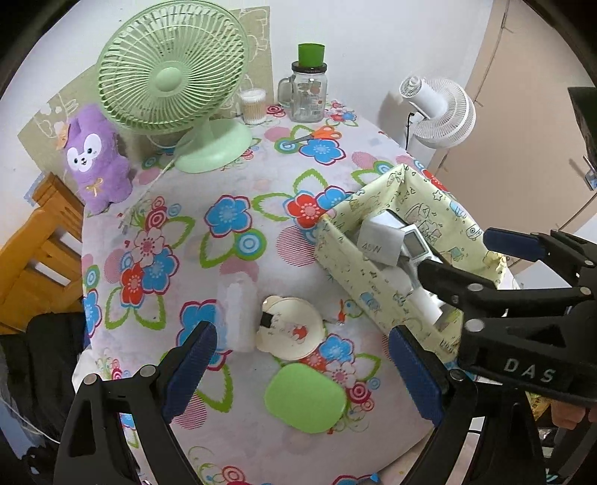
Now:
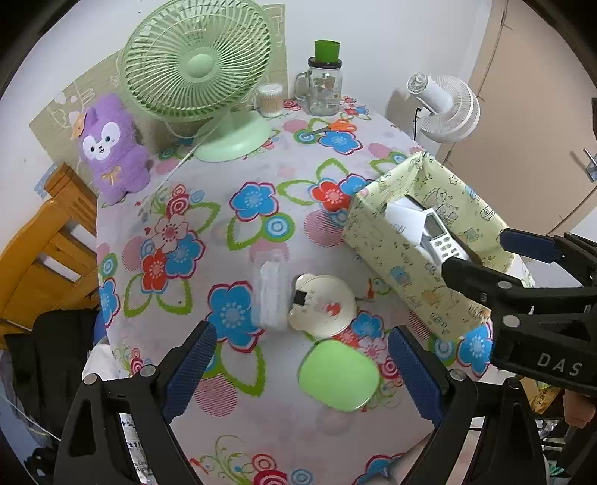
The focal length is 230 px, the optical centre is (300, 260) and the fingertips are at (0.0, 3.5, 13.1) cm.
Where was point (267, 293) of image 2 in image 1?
[235, 313]
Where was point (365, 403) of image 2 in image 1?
[331, 425]
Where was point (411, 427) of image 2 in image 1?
[380, 450]
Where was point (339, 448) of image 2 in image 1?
[305, 466]
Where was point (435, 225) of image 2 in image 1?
[416, 243]
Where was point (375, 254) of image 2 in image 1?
[345, 278]
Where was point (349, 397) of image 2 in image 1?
[315, 419]
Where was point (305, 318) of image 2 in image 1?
[271, 341]
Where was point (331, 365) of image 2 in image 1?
[297, 388]
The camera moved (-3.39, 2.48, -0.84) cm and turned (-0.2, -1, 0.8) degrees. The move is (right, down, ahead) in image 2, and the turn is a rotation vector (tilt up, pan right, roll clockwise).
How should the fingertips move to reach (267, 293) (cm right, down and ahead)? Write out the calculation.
Match in image 1: (235, 313)
Lens distortion: too large to triangulate
Depth ~ 25.9 cm
Right of the camera = (x - centre x) * depth / focal length = (267 - 300) * 25.9 / 230 = -3.7 cm
Down from the camera = (y - centre y) * depth / focal length = (293 - 260) * 25.9 / 230 = 3.7 cm
From the fingertips = (right, down, depth) - fingertips = (-3.7, 3.7, 25.9) - (0.0, 3.5, 13.1) = (-3.7, 0.2, 12.8) cm
Is that point where the fingertips would close? no
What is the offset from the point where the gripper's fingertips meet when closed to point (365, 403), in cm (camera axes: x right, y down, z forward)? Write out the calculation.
Match in image 1: (331, 425)
Lens distortion: too large to triangulate
Depth ~ 22.2 cm
Right of the camera ~ 7.5 cm
Down from the camera ~ 16.6 cm
From the fingertips = (right, down, depth) - fingertips = (7.5, 16.6, 22.2) - (0.0, 3.5, 13.1) = (7.5, 13.1, 9.1) cm
Is that point where the fingertips would close? no
